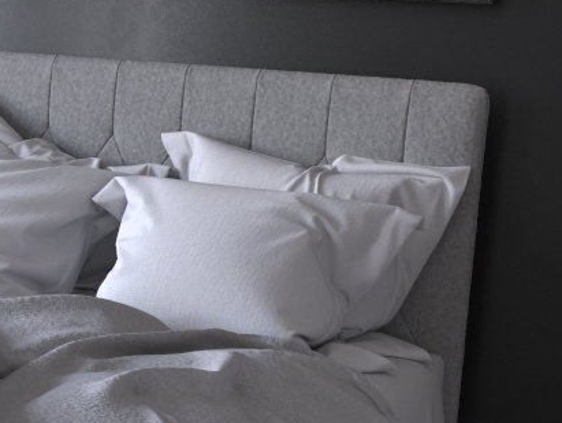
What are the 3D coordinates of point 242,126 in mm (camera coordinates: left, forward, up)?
(110, 3519, 244)

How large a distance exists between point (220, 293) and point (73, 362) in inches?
22.8

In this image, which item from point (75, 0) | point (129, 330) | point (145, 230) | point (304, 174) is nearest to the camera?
point (129, 330)

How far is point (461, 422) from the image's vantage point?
11.5 feet

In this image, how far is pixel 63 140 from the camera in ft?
12.3

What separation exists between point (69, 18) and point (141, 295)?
1323 mm

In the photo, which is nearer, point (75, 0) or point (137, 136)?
point (137, 136)

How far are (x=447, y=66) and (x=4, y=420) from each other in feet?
6.18

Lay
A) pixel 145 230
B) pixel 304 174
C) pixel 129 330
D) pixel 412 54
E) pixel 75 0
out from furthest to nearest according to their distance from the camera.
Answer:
1. pixel 75 0
2. pixel 412 54
3. pixel 304 174
4. pixel 145 230
5. pixel 129 330

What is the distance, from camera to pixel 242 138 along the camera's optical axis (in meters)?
3.52

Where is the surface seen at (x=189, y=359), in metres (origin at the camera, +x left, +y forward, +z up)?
(0.18, 2.43, -0.30)

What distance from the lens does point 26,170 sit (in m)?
3.37

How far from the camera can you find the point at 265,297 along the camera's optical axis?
286 centimetres

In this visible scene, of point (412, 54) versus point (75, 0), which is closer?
point (412, 54)

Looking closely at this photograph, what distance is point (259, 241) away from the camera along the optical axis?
2938 millimetres

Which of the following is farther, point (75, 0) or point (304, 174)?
point (75, 0)

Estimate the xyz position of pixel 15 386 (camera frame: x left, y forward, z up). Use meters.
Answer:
(0.49, 2.22, -0.32)

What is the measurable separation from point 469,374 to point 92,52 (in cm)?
156

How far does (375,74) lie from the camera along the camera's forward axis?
3.53m

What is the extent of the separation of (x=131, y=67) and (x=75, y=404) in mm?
1801

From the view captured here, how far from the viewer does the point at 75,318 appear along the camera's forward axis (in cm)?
263

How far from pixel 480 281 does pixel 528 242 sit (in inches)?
6.9

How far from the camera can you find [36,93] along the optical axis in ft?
12.4
